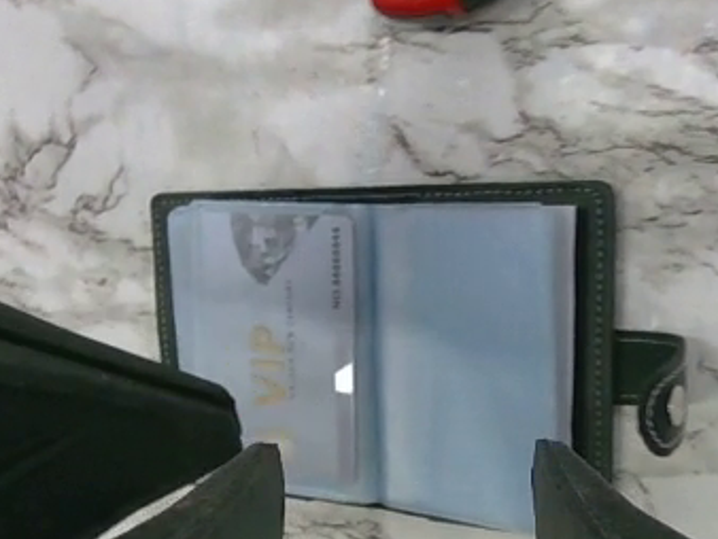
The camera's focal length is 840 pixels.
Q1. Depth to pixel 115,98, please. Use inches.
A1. 12.0

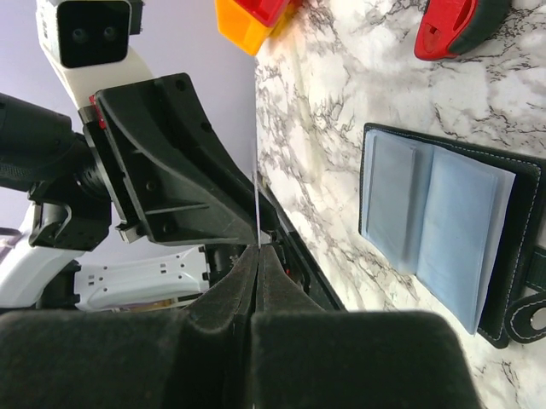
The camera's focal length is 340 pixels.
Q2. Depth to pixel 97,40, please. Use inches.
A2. 7.7

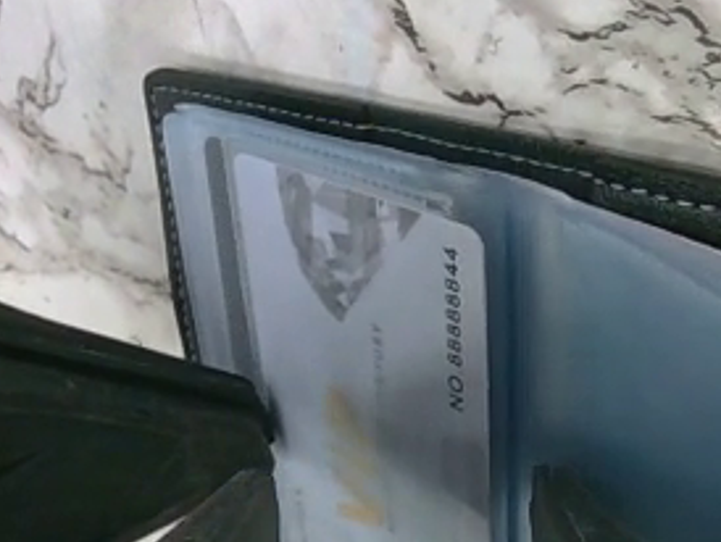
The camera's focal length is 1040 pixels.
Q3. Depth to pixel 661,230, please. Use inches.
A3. 4.7

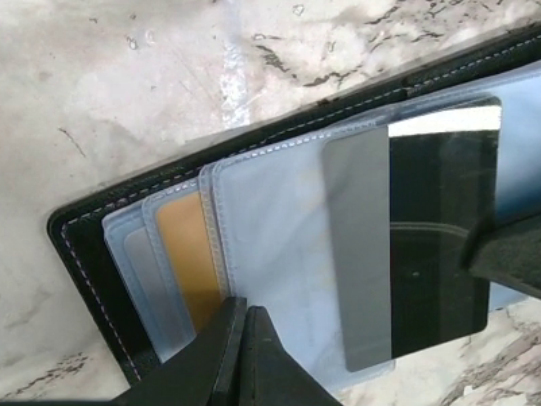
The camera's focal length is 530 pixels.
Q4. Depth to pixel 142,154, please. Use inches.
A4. 5.1

